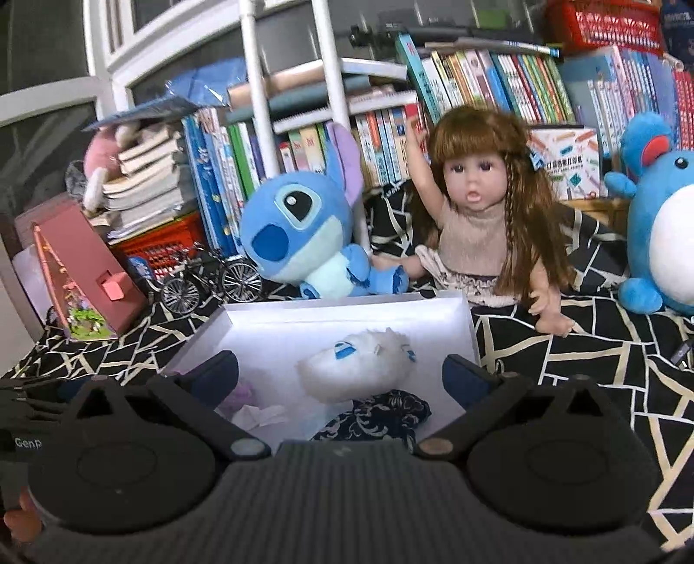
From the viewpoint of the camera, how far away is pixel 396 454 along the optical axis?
5.8 cm

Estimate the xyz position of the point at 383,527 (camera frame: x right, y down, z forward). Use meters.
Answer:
(0.006, 0.039, 0.040)

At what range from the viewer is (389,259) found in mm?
391

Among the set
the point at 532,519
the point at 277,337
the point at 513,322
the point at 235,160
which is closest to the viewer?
the point at 532,519

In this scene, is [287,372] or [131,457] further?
[287,372]

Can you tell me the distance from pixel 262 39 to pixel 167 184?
40.4 centimetres

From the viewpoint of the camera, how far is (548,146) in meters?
0.34

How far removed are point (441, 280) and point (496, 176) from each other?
140 mm

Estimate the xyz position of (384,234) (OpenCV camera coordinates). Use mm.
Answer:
(57, -60, 443)

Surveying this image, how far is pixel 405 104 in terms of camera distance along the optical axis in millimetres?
368

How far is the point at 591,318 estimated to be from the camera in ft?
0.90

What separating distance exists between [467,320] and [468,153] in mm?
159

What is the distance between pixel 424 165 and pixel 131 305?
0.53 metres

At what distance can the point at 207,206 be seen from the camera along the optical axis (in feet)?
1.57

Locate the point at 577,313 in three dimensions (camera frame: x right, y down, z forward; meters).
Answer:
(0.259, 0.039, 0.289)

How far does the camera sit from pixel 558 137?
326 millimetres

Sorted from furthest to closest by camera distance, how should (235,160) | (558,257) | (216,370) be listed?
(235,160) → (558,257) → (216,370)

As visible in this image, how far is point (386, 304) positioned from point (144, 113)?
1.515 feet

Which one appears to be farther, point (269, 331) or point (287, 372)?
point (269, 331)

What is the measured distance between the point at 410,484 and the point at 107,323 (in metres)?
0.57

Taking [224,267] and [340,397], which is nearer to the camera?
[340,397]

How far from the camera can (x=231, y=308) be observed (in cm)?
40.7

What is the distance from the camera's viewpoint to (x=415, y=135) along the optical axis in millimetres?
319
